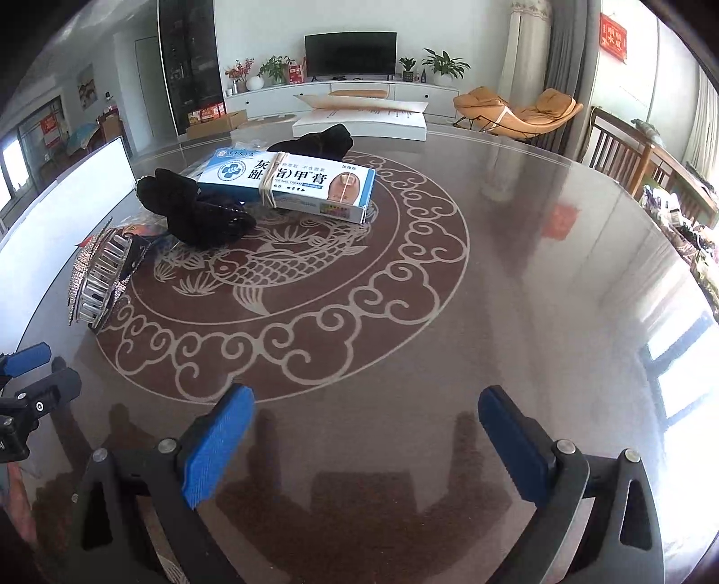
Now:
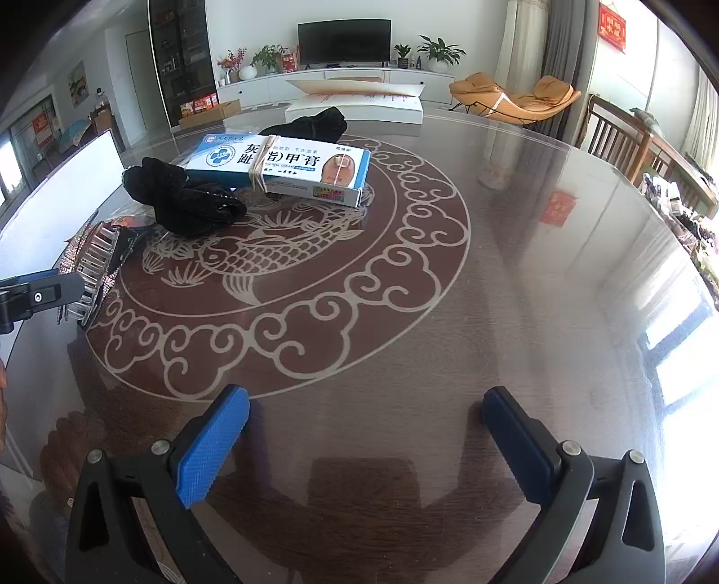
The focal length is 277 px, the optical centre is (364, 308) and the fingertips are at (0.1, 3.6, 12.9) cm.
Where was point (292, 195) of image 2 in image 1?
[300, 210]
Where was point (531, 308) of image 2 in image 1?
[531, 321]
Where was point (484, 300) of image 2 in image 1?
[484, 312]
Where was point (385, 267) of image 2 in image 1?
[387, 281]
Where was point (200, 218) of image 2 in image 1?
[211, 230]
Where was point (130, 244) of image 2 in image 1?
[142, 252]
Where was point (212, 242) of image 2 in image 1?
[223, 254]
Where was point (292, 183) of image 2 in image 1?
[300, 199]
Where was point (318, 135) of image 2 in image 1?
[325, 152]
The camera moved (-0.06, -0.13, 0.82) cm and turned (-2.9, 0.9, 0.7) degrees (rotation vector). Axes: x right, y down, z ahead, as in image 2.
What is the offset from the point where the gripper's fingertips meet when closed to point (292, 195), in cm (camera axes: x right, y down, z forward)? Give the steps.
In image 1: (300, 210)
Lens distortion: small
With the camera's turn undone = (300, 210) rotated by (2.9, -0.9, -0.7) degrees = (293, 194)
Shift in x = 293 − 292 = 1 px, too small to triangulate
Estimated depth ≈ 18.9 cm
Right of the camera ≈ -5.3 cm
Down from the camera ≈ -8.5 cm
From the fingertips = (right, down, depth) − fingertips = (-5.3, -8.5, 18.9) − (0.1, 3.6, 12.9) = (-5.4, -12.1, 6.0) cm
If I closed now, would that point be between the fingertips? no
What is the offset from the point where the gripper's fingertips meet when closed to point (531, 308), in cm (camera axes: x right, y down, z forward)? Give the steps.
In image 1: (531, 321)
Lens distortion: too large to triangulate
Estimated depth ≈ 14.3 cm
Right of the camera ≈ 9.9 cm
Down from the camera ≈ 0.0 cm
From the fingertips = (right, down, depth) − fingertips = (9.9, 0.0, 14.3) − (0.1, 3.6, 12.9) = (9.8, -3.6, 1.4) cm
If I closed now, would that point be between the fingertips? no
